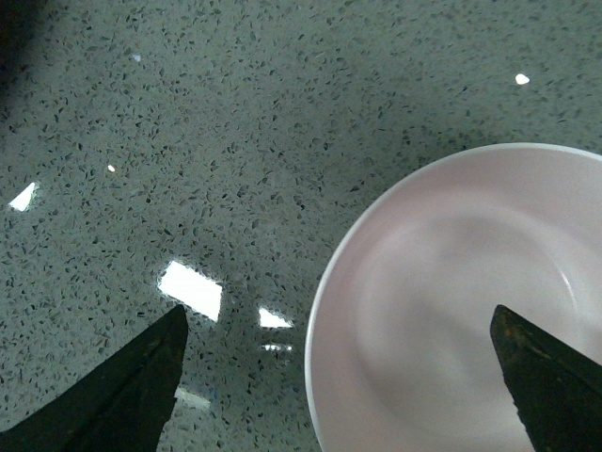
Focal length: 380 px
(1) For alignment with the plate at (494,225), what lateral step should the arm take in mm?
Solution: 64 right
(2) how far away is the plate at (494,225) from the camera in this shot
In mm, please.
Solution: 139
